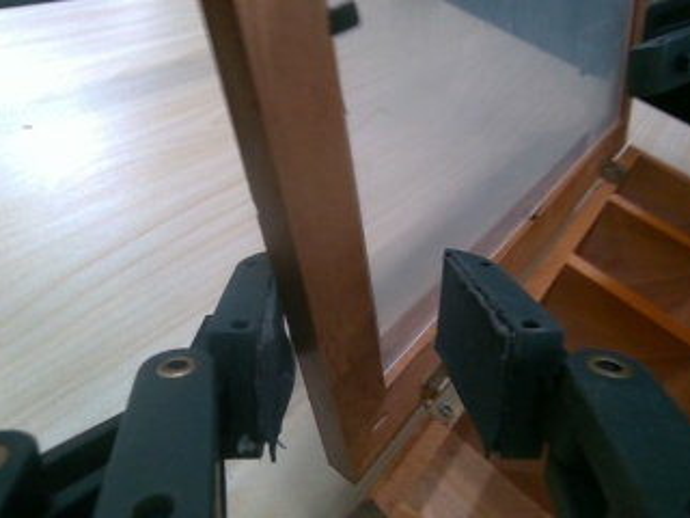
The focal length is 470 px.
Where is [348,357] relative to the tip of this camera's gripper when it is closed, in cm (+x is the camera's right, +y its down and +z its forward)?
(-0.2, 1.1, -2.7)

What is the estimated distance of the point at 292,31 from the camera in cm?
6.3

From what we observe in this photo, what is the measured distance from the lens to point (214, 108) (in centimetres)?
29.2

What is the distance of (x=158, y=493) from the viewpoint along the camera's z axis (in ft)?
0.15

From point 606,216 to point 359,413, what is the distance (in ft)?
0.65

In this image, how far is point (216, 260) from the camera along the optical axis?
8.42 inches

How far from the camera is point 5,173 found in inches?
8.47

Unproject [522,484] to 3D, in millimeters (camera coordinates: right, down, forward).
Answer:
(65, 83, 176)

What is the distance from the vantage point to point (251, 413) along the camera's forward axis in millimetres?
73

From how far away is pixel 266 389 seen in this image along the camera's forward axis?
0.07 meters

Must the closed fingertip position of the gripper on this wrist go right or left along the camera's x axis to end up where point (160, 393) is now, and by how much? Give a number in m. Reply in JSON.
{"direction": "left", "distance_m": 0.027}

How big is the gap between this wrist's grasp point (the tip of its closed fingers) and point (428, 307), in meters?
0.02

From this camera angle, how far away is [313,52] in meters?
0.07

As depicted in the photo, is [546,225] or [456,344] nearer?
[456,344]

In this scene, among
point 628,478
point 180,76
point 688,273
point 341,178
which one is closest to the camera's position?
point 628,478

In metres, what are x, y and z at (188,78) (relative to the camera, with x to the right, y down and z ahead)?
(-0.105, -0.121, 0.308)

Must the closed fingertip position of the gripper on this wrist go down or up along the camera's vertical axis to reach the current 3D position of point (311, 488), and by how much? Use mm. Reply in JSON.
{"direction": "down", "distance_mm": 72}

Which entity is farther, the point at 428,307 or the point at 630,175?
the point at 630,175

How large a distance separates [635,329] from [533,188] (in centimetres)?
6.6

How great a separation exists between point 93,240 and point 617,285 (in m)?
0.22

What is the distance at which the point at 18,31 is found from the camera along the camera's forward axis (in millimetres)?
298

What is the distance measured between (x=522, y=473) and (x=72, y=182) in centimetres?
23.6

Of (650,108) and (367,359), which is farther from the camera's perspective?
(650,108)

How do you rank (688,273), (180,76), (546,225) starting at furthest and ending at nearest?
(180,76)
(688,273)
(546,225)

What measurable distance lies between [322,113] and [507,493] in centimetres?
16.2

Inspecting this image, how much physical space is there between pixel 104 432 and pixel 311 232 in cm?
4.1

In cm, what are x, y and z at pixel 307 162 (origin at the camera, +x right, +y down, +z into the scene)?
(-0.6, -1.4, 6.9)
